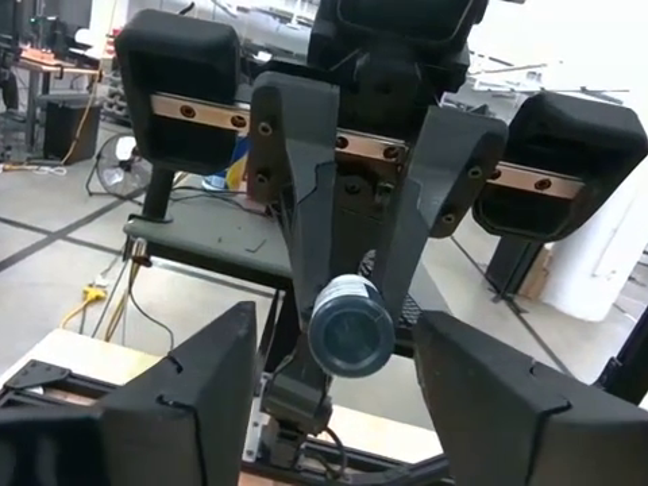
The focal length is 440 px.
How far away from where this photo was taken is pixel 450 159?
0.144m

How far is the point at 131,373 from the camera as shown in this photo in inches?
26.16

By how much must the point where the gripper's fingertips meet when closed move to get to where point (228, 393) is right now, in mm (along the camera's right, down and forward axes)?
(-21, 6, -36)

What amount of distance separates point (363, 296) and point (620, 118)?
118 mm

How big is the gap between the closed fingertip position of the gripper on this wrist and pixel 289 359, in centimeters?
45.4

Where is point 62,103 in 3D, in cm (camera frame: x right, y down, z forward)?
(-222.2, -118.9, 358.2)

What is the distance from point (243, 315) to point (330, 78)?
10.4 centimetres

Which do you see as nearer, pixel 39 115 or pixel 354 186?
pixel 354 186

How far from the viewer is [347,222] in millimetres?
194

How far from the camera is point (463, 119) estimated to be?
14.7 cm

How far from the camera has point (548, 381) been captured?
0.070 metres

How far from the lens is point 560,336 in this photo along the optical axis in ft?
11.461

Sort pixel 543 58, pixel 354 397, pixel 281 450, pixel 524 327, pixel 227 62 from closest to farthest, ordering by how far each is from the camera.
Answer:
pixel 227 62 → pixel 281 450 → pixel 354 397 → pixel 524 327 → pixel 543 58

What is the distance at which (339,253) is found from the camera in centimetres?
19.5

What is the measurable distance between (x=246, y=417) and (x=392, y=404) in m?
2.199

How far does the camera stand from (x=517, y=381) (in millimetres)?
70

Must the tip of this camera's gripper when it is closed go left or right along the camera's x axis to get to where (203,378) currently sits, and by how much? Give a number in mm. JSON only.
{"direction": "left", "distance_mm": 23}

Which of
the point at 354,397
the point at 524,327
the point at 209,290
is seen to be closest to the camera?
the point at 354,397

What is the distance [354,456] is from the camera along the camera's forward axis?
631 mm

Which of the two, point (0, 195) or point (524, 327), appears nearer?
point (0, 195)

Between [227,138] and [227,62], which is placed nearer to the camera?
[227,62]

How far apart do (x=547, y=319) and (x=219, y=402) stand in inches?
164.76

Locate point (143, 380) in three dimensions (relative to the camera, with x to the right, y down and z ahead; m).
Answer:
(-0.027, 0.021, 0.064)

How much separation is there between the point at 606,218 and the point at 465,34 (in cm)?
419.6

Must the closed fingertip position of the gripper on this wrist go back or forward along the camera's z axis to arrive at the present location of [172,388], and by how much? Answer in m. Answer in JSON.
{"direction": "back", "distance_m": 0.048}

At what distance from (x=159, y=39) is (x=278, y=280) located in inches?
29.21

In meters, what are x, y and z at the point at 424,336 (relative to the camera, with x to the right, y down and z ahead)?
(0.022, 0.021, 0.099)
